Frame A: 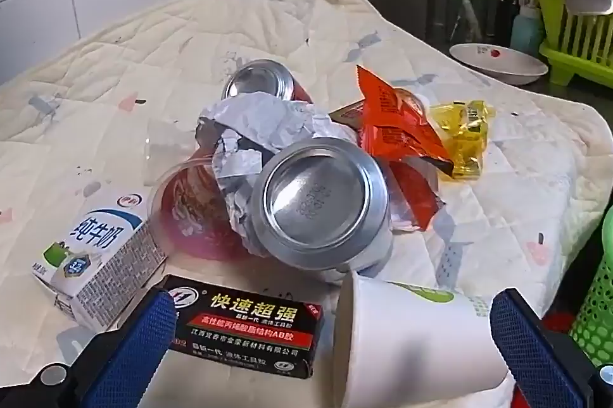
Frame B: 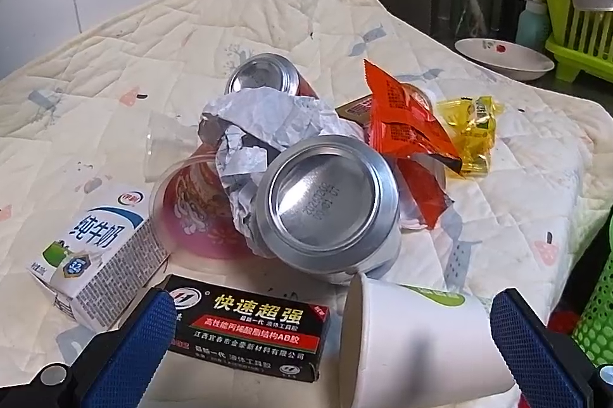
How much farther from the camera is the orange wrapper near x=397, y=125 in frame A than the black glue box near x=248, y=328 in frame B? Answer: 6 centimetres
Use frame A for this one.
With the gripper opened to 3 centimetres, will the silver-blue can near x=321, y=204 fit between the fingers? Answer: no
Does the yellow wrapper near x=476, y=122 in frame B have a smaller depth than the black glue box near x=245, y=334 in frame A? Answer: no
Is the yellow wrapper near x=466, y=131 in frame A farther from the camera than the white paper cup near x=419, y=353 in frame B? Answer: yes
